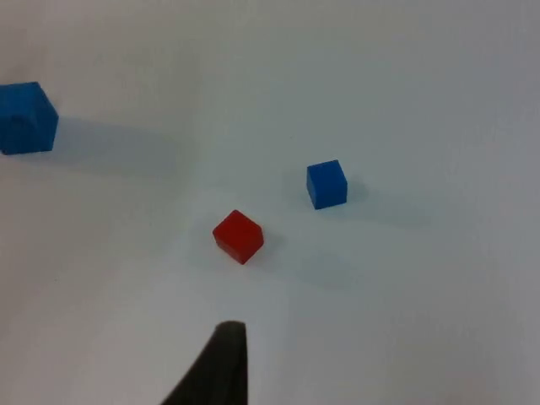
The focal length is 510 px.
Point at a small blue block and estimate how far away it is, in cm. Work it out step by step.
Position in the image: (29, 117)
Opposite edges: (29, 83), (29, 152)
Size in the image = 152 - 83 = 69 px
True size ≈ 6.8 cm
Distance from the camera = focal length × true size / size in the image = 510 × 6.8 / 69 = 50.3 cm
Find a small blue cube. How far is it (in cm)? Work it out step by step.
Position in the image: (326, 181)
Opposite edges: (321, 163), (332, 205)
Size in the image = √((332 - 321)² + (205 - 163)²) = 43 px
True size ≈ 3.9 cm
Distance from the camera = focal length × true size / size in the image = 510 × 3.9 / 43 = 46.3 cm
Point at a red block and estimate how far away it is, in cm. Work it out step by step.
Position in the image: (239, 235)
Opposite edges: (223, 220), (255, 251)
Size in the image = √((255 - 223)² + (251 - 220)²) = 45 px
True size ≈ 3.8 cm
Distance from the camera = focal length × true size / size in the image = 510 × 3.8 / 45 = 43.1 cm
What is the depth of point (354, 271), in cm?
42.5
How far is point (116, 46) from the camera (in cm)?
60.4
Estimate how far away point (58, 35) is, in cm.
62.3
